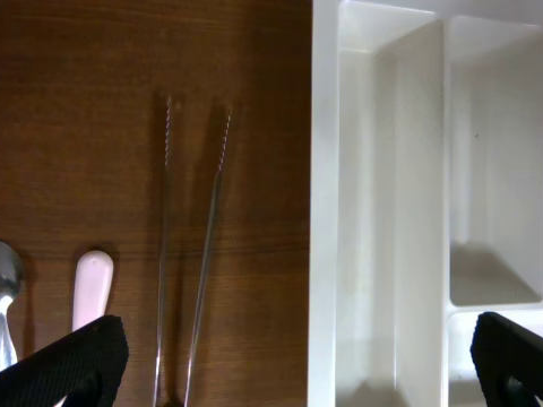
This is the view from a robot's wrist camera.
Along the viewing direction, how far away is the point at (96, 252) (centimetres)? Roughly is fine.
roughly 25cm
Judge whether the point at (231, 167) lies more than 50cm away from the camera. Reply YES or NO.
NO
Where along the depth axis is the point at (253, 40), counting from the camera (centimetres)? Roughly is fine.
roughly 27cm
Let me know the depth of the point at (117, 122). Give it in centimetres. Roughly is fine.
roughly 26cm
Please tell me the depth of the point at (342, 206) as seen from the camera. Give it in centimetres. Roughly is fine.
roughly 27cm
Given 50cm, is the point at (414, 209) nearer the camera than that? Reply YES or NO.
YES
